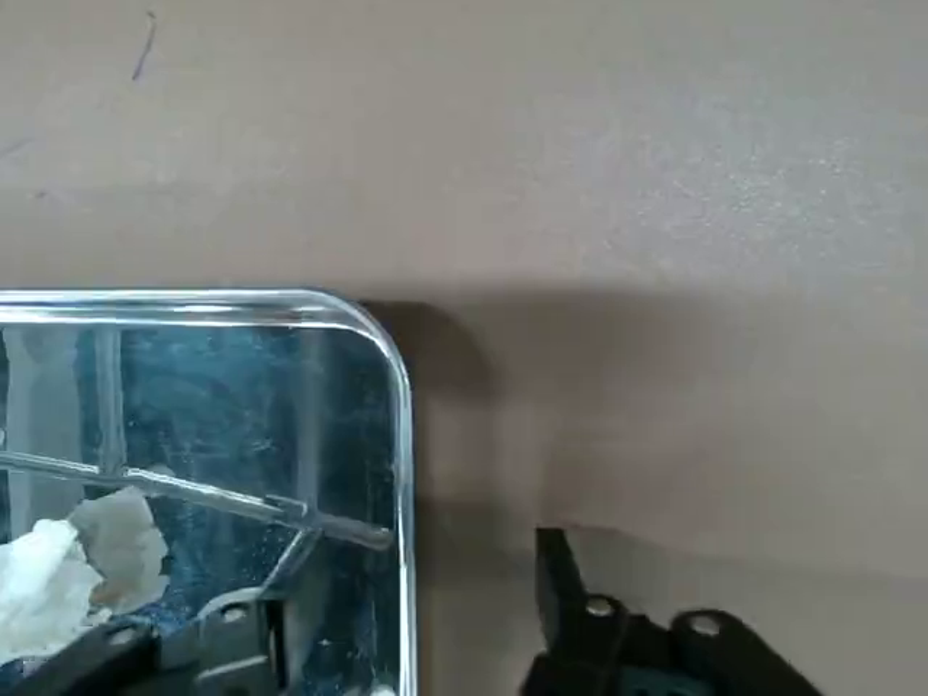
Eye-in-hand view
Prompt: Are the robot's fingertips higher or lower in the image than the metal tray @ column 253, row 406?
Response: Lower

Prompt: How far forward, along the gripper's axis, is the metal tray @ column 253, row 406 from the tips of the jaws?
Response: 0.5 in

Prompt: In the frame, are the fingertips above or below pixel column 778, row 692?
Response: Above

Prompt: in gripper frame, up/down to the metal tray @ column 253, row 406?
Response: 1.5 in up

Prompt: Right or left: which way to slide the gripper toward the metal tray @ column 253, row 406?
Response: Left

